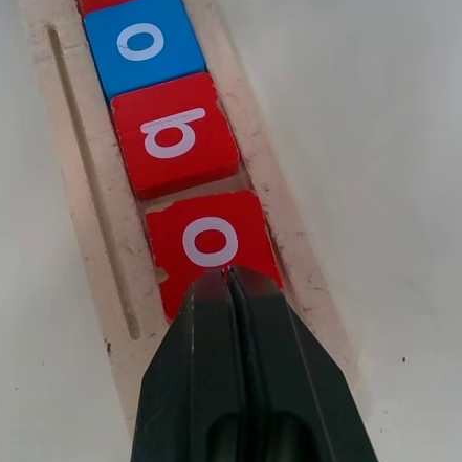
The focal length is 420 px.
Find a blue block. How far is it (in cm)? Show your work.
Location: (159, 49)
Edges: (94, 57), (191, 28)
Size in the image = √((191 − 94)² + (57 − 28)²) = 101 px
Actual size ≈ 3.1 cm
Distance from the camera = focal length × actual size ÷ size in the image = 420 × 3.1 ÷ 101 = 12.9 cm
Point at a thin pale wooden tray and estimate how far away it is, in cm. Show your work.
Location: (108, 216)
Edges: (73, 220), (277, 167)
Size in the image = √((277 − 73)² + (220 − 167)²) = 211 px
Actual size ≈ 6.0 cm
Distance from the camera = focal length × actual size ÷ size in the image = 420 × 6.0 ÷ 211 = 11.9 cm
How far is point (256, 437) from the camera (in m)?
0.06
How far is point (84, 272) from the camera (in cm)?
13.1
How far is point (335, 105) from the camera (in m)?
0.14
